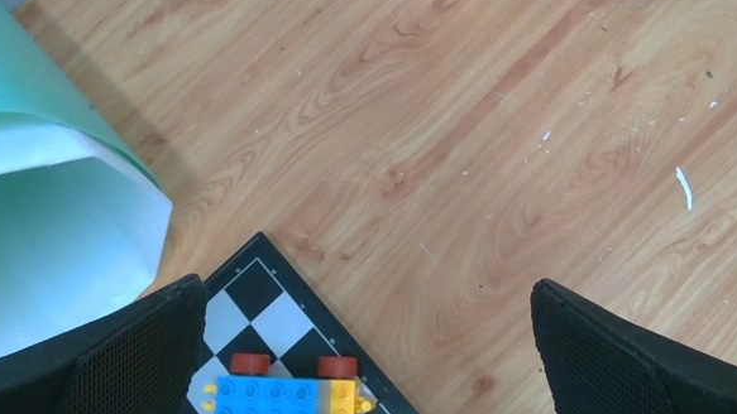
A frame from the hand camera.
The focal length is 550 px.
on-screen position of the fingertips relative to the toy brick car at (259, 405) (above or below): above
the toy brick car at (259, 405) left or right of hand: left
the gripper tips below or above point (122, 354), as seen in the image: above
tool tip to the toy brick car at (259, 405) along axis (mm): 41
